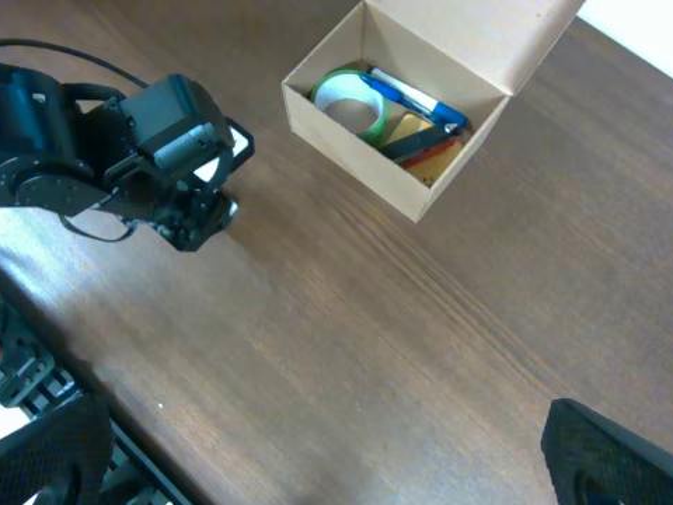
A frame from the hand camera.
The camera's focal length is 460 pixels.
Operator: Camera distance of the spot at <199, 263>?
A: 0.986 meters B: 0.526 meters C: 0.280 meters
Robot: B
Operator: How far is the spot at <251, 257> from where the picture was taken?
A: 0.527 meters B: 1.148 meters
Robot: A
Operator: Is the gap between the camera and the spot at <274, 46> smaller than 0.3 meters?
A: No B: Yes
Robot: A
